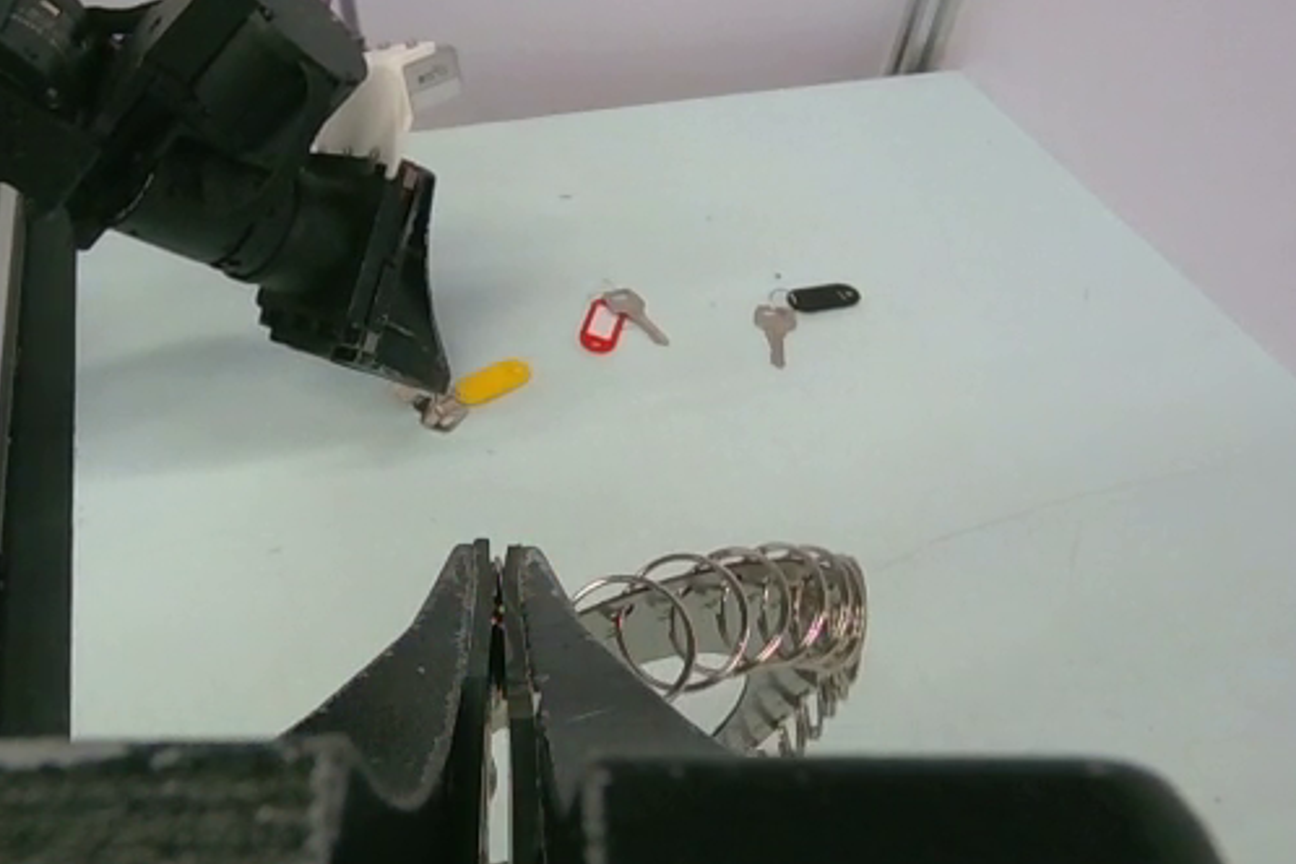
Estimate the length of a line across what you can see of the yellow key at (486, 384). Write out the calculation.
Real span: about 4.5 cm
Endpoints: (458, 397), (527, 367)
Span in the image = sqrt((527 - 458)^2 + (397 - 367)^2) = 75 px
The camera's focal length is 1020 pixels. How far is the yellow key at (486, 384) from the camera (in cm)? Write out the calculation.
Depth = focal length * real span / span in the image = 1020 * 4.5 / 75 = 61.2 cm
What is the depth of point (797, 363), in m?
0.608
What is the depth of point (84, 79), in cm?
36.8
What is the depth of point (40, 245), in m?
0.672
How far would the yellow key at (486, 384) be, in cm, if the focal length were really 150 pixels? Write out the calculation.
Depth = focal length * real span / span in the image = 150 * 4.5 / 75 = 9.0 cm
